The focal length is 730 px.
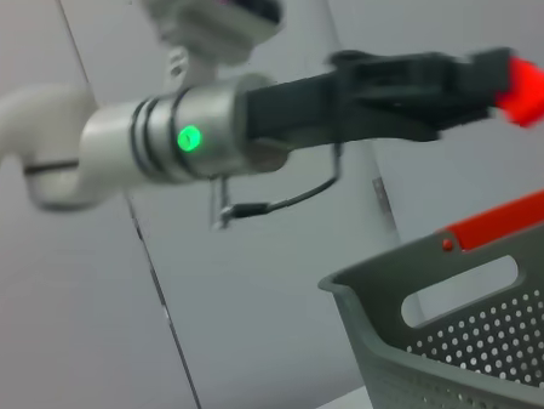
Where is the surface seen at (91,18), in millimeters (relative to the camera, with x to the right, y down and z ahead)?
(-208, -214, 866)

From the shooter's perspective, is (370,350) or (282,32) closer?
(370,350)

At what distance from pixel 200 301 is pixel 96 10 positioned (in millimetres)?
361

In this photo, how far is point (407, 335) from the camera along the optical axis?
55.5 cm

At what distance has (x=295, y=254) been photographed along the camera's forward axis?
905 millimetres

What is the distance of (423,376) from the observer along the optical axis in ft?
1.297

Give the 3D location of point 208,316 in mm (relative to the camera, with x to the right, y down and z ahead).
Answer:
(-76, 135, 885)

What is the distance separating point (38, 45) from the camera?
33.60 inches

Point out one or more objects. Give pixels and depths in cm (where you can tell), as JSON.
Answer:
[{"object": "red block", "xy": [530, 91]}, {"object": "bin", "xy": [481, 402], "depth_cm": 35.4}]

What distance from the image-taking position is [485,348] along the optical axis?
22.59 inches

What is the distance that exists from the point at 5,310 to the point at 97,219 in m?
0.143

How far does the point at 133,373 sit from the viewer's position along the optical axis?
0.867 m

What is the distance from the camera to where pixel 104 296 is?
0.863m

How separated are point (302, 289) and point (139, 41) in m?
0.354

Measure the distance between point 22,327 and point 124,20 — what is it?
1.220 ft

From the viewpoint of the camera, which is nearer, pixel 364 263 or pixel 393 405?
pixel 393 405

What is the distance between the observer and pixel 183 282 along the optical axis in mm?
881
